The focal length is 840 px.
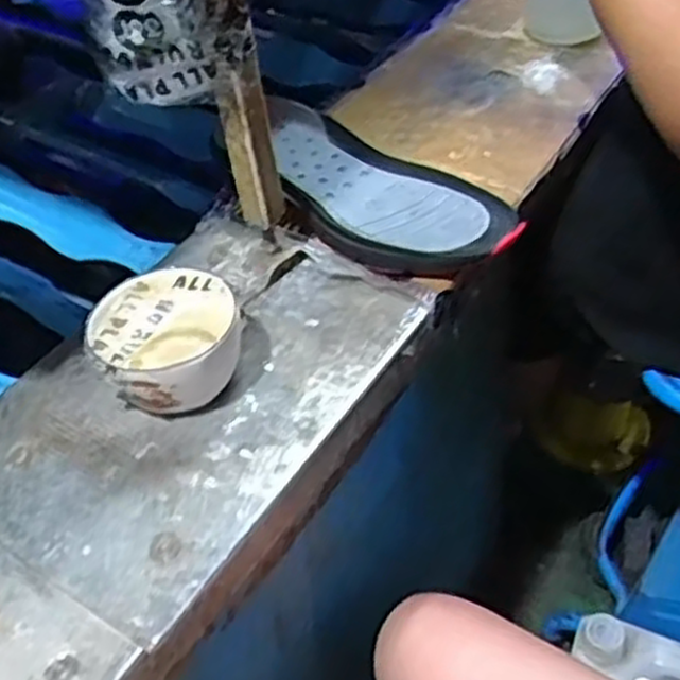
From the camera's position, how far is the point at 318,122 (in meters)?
0.79

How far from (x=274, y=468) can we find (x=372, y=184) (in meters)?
0.29

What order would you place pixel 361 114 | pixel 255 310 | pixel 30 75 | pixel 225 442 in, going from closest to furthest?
1. pixel 225 442
2. pixel 255 310
3. pixel 361 114
4. pixel 30 75

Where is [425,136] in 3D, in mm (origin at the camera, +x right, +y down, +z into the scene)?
(85, -203, 824)

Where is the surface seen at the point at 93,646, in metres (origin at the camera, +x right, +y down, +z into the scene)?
(-0.138, 0.171, 0.487)

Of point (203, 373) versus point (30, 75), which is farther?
point (30, 75)

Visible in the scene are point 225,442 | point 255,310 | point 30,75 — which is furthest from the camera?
point 30,75

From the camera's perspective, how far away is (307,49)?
1063mm

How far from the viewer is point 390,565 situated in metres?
0.82

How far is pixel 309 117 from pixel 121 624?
496mm

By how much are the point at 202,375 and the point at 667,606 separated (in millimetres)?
678

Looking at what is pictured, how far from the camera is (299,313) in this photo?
66.6 cm

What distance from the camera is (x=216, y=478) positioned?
0.56 m

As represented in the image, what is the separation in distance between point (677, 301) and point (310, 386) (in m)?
0.34

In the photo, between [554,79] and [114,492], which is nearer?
[114,492]

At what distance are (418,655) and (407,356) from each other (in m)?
0.22

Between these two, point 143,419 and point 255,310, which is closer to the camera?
point 143,419

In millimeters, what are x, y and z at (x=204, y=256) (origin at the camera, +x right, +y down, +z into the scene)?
(-120, -74, 734)

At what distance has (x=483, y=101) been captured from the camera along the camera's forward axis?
2.786 feet

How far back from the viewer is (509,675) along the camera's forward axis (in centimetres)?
61.6

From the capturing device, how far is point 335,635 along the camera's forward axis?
0.79 m

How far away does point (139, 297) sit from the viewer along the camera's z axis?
1.992 ft

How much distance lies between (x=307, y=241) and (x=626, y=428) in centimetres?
83.7
